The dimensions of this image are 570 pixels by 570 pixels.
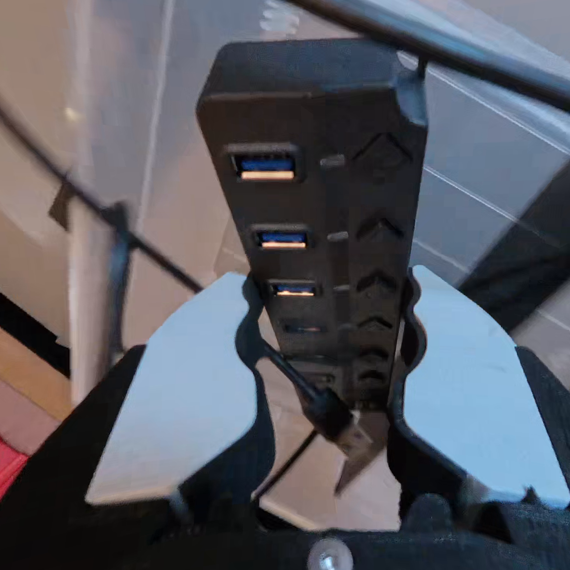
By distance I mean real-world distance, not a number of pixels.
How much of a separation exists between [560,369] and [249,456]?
0.696 feet

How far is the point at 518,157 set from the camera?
0.529 feet

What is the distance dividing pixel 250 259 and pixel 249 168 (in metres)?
0.030

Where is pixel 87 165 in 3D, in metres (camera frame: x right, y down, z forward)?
(-0.056, -0.034, 0.123)

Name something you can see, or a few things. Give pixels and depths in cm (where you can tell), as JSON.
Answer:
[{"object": "clear bin", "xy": [521, 114]}, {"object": "black hub", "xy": [310, 114], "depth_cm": 8.0}]

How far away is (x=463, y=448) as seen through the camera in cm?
6.4

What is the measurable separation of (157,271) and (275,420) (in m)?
0.147

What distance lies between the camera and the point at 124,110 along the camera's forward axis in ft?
0.396

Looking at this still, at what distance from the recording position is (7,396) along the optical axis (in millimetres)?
352

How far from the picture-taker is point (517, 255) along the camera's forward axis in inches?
7.16

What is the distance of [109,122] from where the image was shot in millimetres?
119

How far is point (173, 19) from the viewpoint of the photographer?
191 mm

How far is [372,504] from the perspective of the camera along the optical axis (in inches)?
8.33

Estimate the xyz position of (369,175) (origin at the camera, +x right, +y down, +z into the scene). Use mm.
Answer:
(20, -25, 88)
